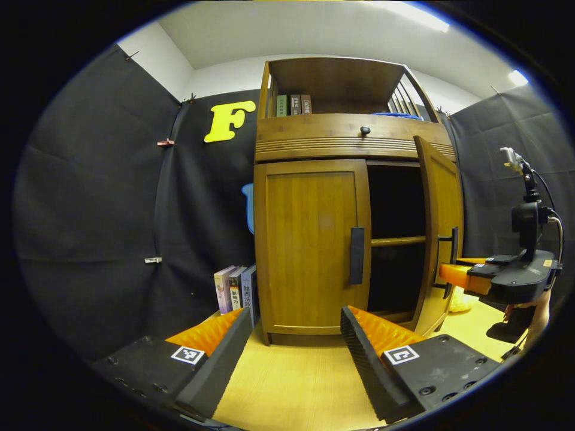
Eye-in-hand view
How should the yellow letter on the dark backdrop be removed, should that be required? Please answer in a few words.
Grip its edge and pull gently.
Now find how far point [252, 352] is from point [148, 197]. (in mm) No need to be exact. Tell me briefly.
Somewhere around 889 millimetres.
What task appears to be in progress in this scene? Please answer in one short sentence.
A cabinet door appears to be being opened or closed with a gripper.
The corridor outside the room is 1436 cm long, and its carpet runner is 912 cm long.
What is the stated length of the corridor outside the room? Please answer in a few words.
1436 cm
Let me check the distance from point [181, 203] to the shoe cabinet @ [332, 137]. (in mm) No need to be exact. Tell me briefly.
Just about 800 millimetres.
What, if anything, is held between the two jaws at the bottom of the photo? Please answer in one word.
Nothing
Range to the shoe cabinet @ [332, 137]? (in mm) No need to be exact. Answer in a sentence.
I'd estimate 394 millimetres.
How far into the scene is point [252, 352], counting from the camera? (in mm) No need to be exact. Tell me briefly.
392 millimetres.
